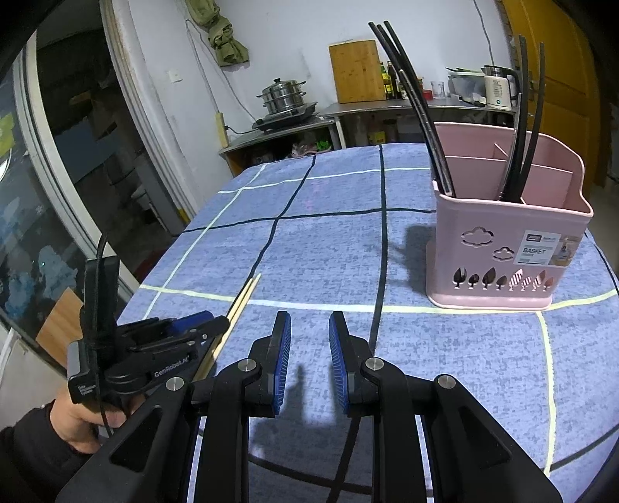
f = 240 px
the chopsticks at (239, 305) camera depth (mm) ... 262
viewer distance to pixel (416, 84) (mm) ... 117
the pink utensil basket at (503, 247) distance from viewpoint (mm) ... 130
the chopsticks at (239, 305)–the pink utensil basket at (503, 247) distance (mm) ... 264
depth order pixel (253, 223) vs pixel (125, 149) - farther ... pixel (125, 149)
